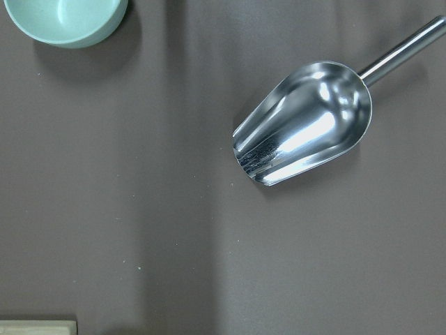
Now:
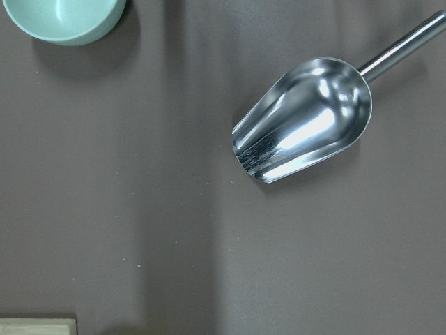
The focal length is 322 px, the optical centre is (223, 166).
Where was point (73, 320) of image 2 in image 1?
[73, 322]
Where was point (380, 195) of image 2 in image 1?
[379, 198]
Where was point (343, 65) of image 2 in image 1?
[343, 69]
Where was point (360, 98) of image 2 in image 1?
[360, 102]
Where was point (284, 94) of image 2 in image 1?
[285, 97]
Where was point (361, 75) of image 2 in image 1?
[361, 78]
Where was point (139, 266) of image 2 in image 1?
[139, 268]
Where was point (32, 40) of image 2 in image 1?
[33, 42]
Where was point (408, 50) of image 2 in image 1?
[408, 54]
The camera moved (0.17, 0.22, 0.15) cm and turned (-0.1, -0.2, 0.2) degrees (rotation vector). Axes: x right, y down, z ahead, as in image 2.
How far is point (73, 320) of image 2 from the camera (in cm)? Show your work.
Match in image 1: (73, 322)
Lens distortion: small
Without the rotation = (73, 322) rotated by (0.1, 0.2, -0.2) degrees = (75, 322)
Parallax in x = 75 - 73 = 2 px, too small to triangulate
Depth by eye ≈ 36.5 cm
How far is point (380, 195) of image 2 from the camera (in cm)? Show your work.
Match in image 1: (379, 198)
Lens distortion: small
Without the rotation = (379, 198) rotated by (0.1, 0.2, -0.2) degrees = (380, 197)
Parallax in y = 197 - 195 = 2 px, too small to triangulate
Depth by eye ≈ 34.7 cm
